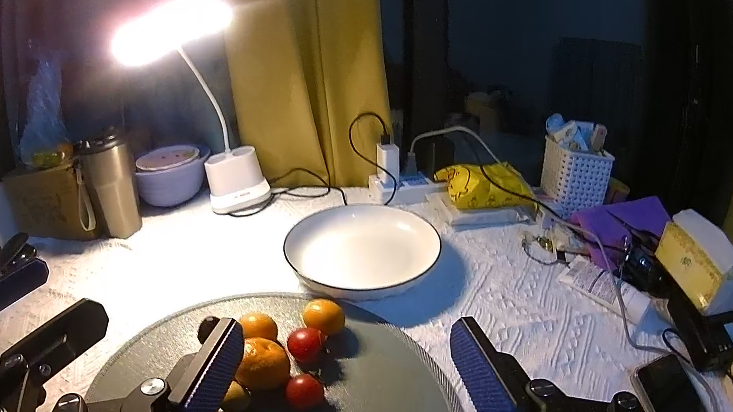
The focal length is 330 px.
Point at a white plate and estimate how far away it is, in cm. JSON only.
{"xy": [350, 251], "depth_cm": 39.2}
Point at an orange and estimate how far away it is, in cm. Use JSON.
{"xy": [265, 367], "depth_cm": 21.2}
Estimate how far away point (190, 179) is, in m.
0.495
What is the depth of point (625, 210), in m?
0.360
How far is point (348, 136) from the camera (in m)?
0.524
